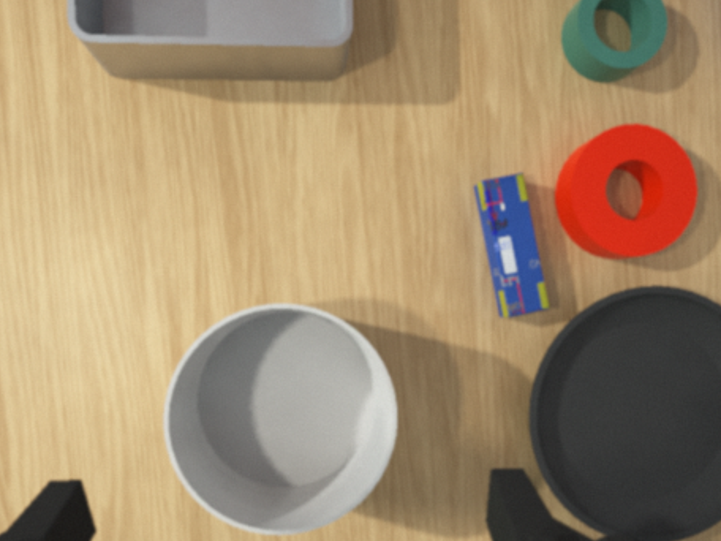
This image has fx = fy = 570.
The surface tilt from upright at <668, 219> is 90°.
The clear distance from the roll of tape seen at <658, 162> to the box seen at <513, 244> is 2.1 centimeters.
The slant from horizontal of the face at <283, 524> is 87°.
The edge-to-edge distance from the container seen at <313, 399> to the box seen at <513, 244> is 7.6 centimeters.
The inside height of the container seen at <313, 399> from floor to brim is 5.6 centimeters.
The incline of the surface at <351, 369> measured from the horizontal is 0°.
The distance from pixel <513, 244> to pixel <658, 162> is 8.9 centimeters.
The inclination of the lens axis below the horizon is 83°.
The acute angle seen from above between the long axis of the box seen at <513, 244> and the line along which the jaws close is 80°.
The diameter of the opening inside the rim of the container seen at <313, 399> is 9.6 centimeters.
